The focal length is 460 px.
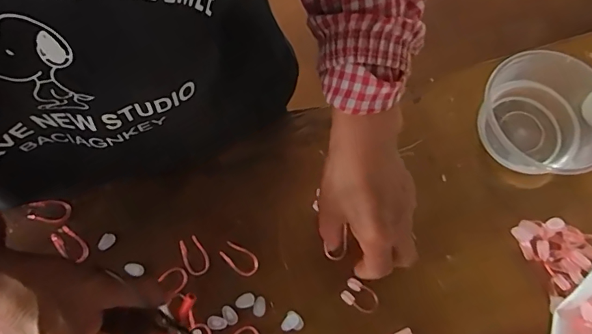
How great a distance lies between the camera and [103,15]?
17.4cm

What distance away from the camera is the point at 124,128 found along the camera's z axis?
25.7cm

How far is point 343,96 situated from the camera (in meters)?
0.329

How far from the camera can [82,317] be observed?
28.1 centimetres

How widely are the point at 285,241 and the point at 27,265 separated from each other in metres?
0.220

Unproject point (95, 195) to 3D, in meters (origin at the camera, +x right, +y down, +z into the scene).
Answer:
(-0.193, 0.028, 0.427)

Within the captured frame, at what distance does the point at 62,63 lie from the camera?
0.615 ft

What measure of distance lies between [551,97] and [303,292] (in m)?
0.305

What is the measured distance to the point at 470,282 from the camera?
17.06 inches

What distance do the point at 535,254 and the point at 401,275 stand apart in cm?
12.1

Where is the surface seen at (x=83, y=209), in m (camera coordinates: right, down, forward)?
(-0.204, 0.041, 0.424)

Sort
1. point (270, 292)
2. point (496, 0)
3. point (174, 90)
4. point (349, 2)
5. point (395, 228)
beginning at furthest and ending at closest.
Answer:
point (496, 0), point (270, 292), point (395, 228), point (349, 2), point (174, 90)

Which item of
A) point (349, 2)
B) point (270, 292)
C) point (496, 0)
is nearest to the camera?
point (349, 2)

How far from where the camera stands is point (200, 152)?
17.08 inches

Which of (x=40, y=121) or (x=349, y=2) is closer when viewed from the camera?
(x=40, y=121)

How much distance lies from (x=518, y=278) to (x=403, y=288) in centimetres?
10.5

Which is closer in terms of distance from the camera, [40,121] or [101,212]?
[40,121]

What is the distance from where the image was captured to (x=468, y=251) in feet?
1.441

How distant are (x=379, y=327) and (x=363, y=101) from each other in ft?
0.699

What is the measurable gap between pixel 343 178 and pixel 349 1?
0.126m

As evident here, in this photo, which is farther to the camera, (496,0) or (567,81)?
(496,0)

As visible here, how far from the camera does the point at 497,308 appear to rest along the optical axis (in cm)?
43.1

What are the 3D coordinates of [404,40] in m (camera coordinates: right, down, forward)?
(0.076, -0.089, 0.325)
